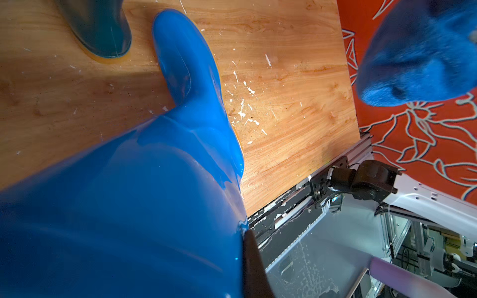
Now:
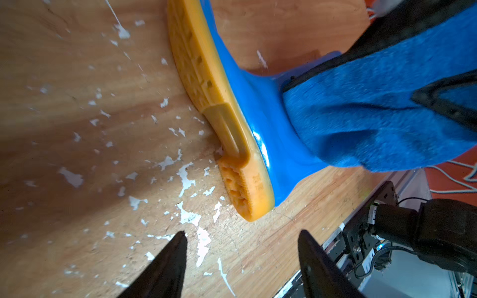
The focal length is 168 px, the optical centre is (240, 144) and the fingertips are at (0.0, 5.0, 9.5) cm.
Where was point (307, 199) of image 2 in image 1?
[289, 154]
